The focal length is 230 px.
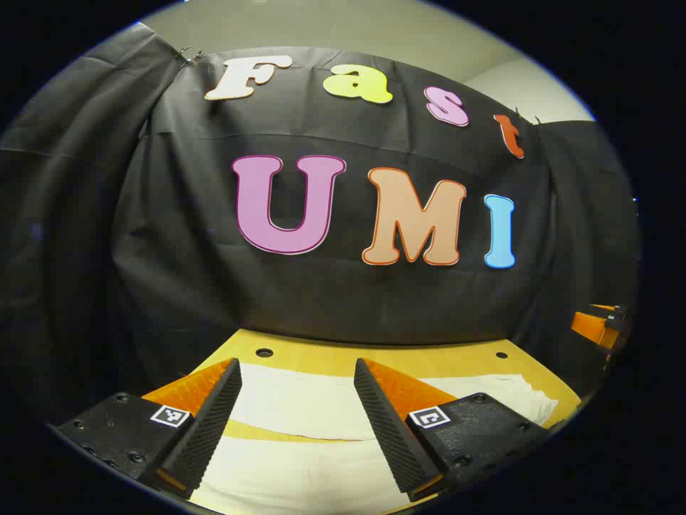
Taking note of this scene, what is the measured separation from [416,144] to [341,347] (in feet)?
2.54

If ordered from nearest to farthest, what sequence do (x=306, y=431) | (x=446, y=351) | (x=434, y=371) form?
(x=306, y=431) < (x=434, y=371) < (x=446, y=351)

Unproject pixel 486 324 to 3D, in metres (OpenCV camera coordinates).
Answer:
(0.523, 0.257, 0.667)

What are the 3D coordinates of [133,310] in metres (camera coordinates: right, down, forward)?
(-0.765, 0.229, 0.564)

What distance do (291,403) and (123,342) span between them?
2.570 ft

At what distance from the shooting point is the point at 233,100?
1.808 feet

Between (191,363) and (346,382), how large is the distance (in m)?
0.60

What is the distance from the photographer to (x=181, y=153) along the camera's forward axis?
55.3cm

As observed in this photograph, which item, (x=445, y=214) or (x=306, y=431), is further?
(x=445, y=214)

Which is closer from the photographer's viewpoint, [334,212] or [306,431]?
[306,431]

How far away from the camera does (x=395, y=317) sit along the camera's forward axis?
71.5 centimetres

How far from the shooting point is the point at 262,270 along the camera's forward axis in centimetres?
65.7

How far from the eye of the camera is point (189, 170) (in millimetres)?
569

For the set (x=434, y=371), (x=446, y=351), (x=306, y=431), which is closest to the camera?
(x=306, y=431)

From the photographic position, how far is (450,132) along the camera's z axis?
24.04 inches

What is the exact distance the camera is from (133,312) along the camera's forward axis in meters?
0.56

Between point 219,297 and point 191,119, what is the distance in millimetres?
758

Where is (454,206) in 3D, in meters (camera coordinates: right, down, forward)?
(0.363, -0.182, 0.654)

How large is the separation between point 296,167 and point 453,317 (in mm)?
745

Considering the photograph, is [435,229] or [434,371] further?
[435,229]

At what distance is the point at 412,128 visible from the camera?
0.63m

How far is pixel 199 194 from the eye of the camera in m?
0.59

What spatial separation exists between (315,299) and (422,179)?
54.0cm
